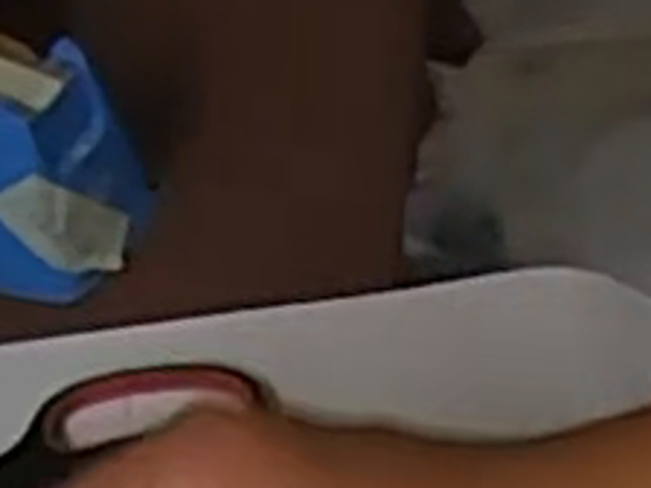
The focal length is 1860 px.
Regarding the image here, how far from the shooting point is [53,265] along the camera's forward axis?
22.70 inches

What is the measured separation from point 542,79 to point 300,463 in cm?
128.7

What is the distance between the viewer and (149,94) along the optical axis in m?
0.702

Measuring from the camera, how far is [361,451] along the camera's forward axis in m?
0.400

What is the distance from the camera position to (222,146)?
2.357 feet

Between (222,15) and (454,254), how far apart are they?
1.889 ft

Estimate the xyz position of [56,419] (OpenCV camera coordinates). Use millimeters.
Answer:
(-80, 52, 553)

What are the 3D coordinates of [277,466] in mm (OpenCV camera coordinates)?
(-10, 47, 394)

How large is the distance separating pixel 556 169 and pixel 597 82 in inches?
3.40

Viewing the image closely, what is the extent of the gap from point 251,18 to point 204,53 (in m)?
0.023

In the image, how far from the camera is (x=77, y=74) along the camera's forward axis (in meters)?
0.553

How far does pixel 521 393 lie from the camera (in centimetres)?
59.1

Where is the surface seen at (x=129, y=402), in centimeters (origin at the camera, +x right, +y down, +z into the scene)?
(-5.9, 4.7, 55.7)

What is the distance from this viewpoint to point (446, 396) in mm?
589

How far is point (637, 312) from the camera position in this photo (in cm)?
59.7

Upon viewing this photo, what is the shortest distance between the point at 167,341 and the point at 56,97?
3.26 inches

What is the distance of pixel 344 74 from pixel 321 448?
1.144 feet

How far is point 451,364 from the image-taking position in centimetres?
58.8
